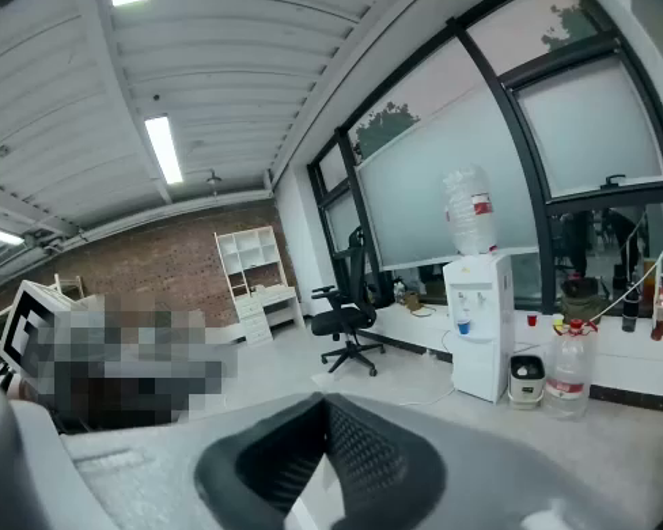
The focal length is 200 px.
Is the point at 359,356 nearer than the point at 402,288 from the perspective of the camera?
Yes

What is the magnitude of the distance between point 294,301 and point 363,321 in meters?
2.03

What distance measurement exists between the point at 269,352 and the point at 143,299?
8.040ft

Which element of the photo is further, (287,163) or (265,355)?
(287,163)

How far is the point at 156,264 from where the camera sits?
2886mm

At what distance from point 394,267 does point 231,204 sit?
10.237 feet

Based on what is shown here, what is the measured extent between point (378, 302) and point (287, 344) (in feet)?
4.74

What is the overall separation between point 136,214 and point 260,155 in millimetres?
2301

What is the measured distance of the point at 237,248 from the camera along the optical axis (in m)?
3.40

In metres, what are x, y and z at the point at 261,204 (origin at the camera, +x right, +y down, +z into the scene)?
(-1.355, -1.209, 3.897)

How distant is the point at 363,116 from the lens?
215.8cm

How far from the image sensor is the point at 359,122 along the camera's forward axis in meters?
2.24

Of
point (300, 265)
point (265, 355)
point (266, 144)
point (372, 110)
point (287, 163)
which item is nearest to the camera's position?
point (372, 110)

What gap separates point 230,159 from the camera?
2776mm

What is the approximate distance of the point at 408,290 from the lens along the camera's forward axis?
7.550 feet

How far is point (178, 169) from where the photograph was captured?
6.506 ft

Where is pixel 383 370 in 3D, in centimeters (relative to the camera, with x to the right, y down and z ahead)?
(46.7, 90.6, 162.3)

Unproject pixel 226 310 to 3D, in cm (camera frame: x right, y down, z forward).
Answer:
(-189.1, 78.4, 336.1)

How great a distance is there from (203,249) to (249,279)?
3.276 ft

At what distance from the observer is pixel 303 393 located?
149.7 centimetres

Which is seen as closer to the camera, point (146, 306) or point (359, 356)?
point (359, 356)

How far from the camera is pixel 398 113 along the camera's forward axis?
5.824 feet

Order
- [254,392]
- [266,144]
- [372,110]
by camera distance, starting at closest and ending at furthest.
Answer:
[254,392]
[372,110]
[266,144]
